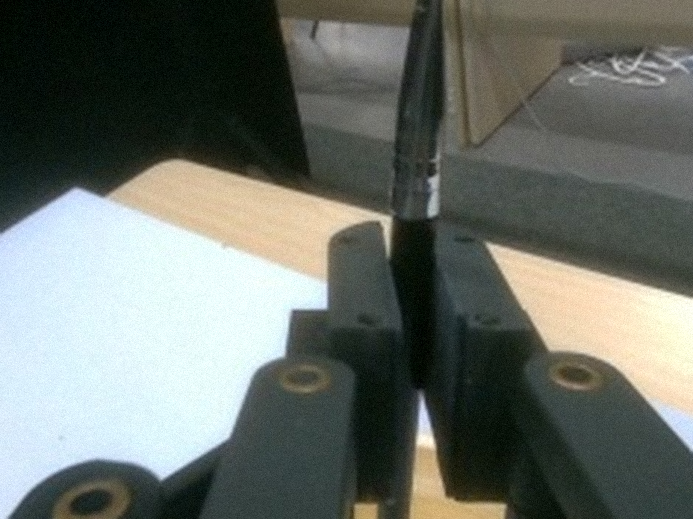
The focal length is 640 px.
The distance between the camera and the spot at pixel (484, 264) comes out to 9 cm.
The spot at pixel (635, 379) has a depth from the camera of 33 cm.
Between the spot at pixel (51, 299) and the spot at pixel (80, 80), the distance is 72 cm.
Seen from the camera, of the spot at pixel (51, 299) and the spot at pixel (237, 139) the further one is the spot at pixel (237, 139).
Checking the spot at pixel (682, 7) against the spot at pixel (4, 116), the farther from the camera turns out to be the spot at pixel (682, 7).
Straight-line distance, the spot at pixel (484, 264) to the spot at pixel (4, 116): 100 cm.
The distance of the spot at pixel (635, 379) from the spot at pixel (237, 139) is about 120 cm.
